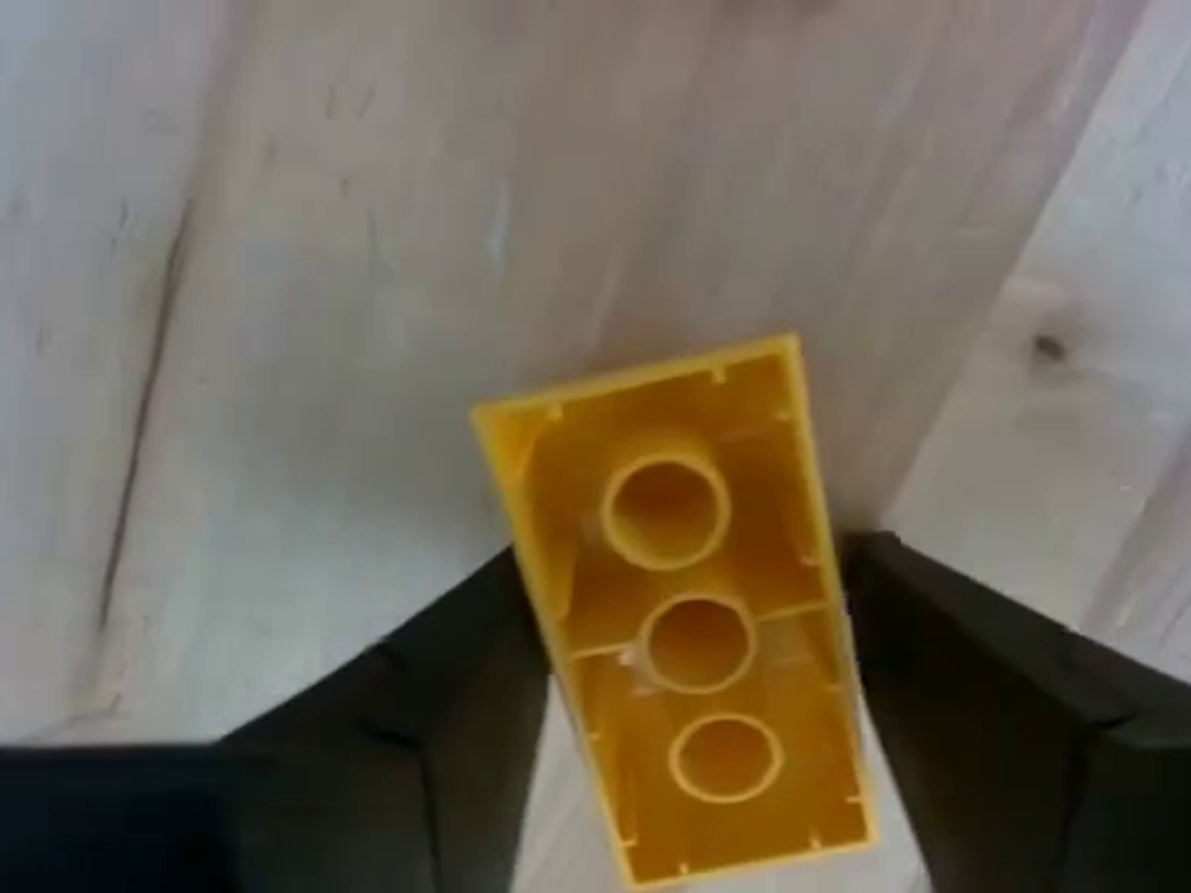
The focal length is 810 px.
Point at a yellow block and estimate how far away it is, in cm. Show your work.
Position in the image: (656, 470)
Edge pixels: (548, 649), (839, 587)
Span in pixels = sqrt((839 - 548)**2 + (649 - 587)**2) = 298 px
Actual span ~ 3.1 cm
Depth = focal length * actual span / span in pixels = 810 * 3.1 / 298 = 8.4 cm
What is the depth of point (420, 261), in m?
0.090
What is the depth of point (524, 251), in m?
0.090
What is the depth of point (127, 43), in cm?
8.2
